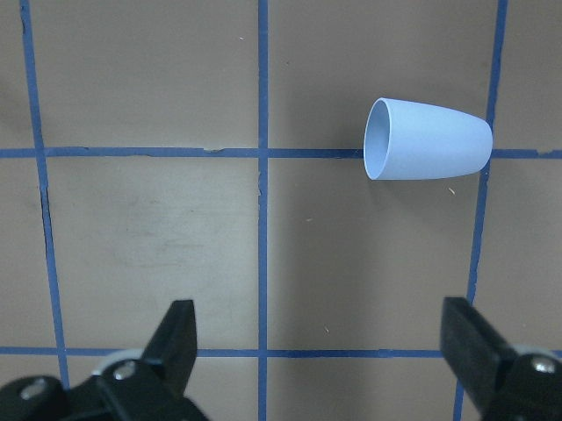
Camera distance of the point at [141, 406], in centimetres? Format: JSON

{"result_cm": 8.2}

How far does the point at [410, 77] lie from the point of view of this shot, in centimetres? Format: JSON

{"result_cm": 42.1}

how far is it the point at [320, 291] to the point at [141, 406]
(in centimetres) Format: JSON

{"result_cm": 39.6}

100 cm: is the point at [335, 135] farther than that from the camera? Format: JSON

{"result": false}

